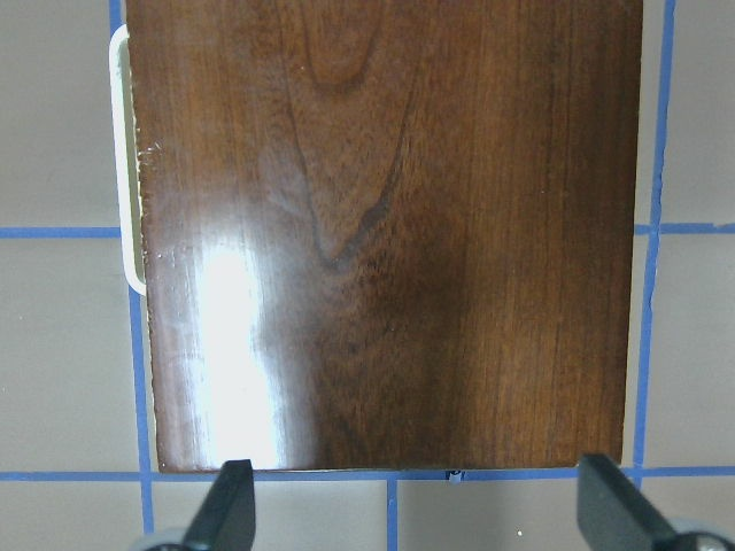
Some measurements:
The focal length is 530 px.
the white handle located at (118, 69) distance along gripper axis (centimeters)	17.7
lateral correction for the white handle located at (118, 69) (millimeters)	left: 165
